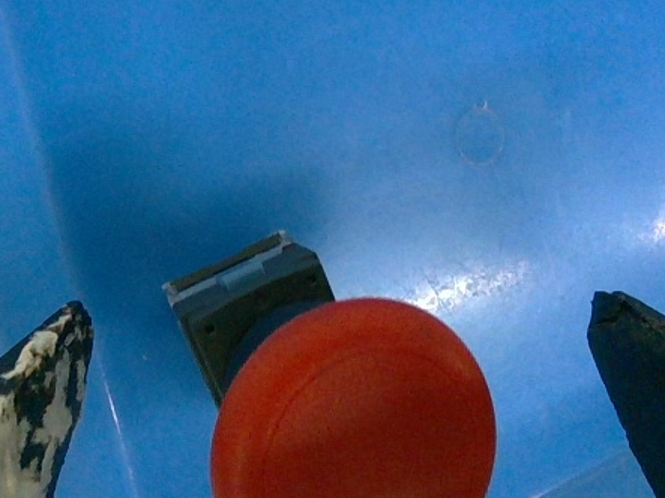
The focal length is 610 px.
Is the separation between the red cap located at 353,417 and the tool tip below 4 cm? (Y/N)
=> Y
